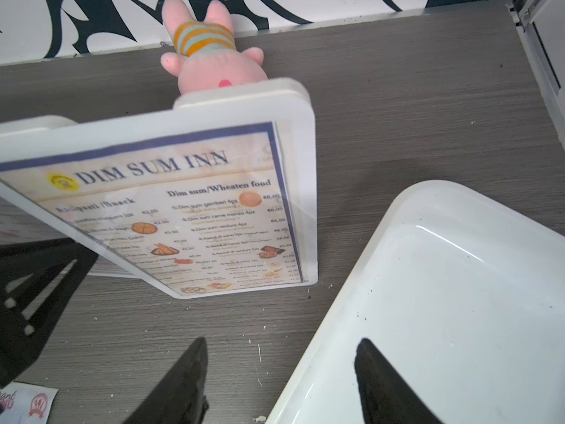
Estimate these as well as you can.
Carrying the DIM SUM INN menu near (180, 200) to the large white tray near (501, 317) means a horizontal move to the right in the frame.
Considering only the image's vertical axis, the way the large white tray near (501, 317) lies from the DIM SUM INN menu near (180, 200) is down.
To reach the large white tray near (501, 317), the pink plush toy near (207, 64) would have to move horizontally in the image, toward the right.
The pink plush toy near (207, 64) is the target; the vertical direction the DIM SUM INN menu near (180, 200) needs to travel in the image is up.
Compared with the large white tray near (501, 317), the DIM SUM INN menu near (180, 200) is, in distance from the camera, closer.
